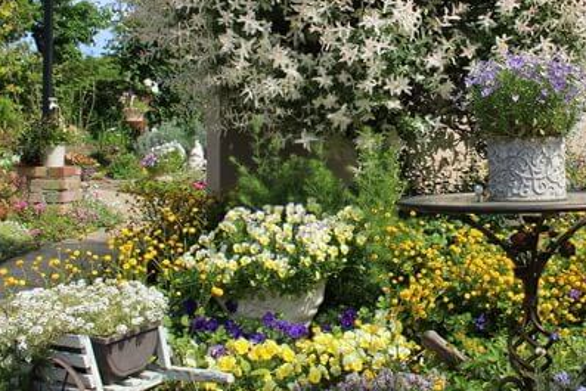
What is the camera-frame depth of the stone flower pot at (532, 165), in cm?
330.9
